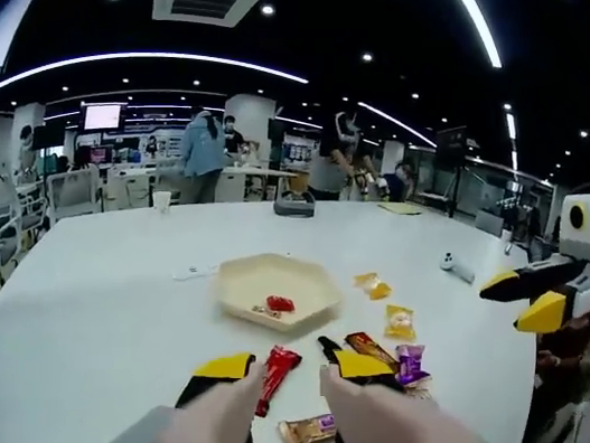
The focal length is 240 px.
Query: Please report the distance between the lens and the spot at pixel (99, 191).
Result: Maybe 59.3 inches.
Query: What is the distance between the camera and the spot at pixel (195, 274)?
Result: Estimated at 16.4 inches.
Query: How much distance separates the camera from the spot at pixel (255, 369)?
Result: Depth: 3.3 inches.
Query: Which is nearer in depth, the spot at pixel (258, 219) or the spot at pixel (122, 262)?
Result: The spot at pixel (122, 262) is nearer.
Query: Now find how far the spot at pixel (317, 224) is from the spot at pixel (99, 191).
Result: It's about 74.4 inches.
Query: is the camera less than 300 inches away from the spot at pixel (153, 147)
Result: Yes
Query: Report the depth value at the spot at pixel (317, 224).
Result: Depth: 34.0 inches.
